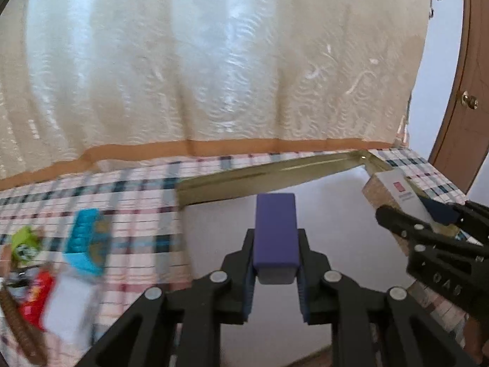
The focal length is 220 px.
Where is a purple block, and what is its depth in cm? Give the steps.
Position in the image: (276, 243)
Opposite edges: (254, 238), (298, 238)
Span in pixels = 298 - 254 = 44 px
True span ≈ 1.9 cm
Distance = focal length · true span / span in pixels = 220 · 1.9 / 44 = 9.5 cm
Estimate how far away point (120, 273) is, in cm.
16.1
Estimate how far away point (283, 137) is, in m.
0.370
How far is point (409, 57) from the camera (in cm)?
31.3
